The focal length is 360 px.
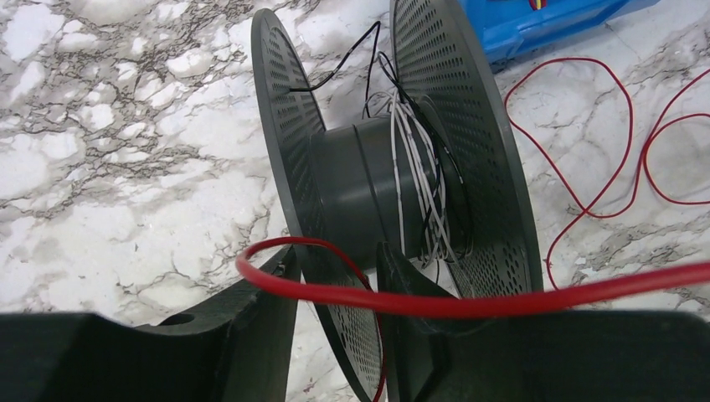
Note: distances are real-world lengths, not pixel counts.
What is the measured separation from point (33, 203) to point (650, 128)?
1.700 feet

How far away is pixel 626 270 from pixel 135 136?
420 millimetres

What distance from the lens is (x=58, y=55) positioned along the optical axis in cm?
31.0

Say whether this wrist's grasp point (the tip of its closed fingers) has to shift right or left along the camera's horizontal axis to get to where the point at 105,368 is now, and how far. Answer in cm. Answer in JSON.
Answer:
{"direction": "left", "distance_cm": 1.8}

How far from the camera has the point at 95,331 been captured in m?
0.035

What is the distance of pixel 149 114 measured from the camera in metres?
0.306

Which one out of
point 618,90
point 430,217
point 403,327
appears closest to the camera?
point 403,327

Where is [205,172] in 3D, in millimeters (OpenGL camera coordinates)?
(-128, 28, -304)

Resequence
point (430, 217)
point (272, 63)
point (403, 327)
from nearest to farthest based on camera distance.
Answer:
point (403, 327) → point (272, 63) → point (430, 217)

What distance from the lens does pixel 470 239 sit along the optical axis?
15.4 centimetres

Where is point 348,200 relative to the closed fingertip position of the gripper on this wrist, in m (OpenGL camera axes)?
(0.003, 0.021, -0.005)

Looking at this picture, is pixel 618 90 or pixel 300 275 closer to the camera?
pixel 300 275

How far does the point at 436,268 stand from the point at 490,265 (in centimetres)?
15.5

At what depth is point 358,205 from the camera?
0.155m

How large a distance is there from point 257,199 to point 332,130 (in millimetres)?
151

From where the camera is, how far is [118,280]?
308 mm

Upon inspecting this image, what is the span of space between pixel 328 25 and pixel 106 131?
21.0 cm

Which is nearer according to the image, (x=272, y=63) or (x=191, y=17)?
(x=272, y=63)

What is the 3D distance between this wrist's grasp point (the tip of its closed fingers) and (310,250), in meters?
0.035

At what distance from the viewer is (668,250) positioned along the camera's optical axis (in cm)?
28.5

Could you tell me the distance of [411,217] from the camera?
15.9 cm

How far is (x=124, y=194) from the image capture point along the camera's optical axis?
308mm

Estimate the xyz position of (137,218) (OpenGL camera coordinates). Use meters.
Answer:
(-0.188, -0.011, -0.307)

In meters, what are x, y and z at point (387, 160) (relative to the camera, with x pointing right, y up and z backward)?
(0.013, 0.020, -0.158)

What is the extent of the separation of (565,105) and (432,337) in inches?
11.82

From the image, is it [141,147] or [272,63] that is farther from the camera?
[141,147]

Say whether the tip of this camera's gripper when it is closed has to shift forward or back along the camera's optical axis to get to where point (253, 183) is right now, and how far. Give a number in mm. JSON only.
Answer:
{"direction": "forward", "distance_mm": 153}
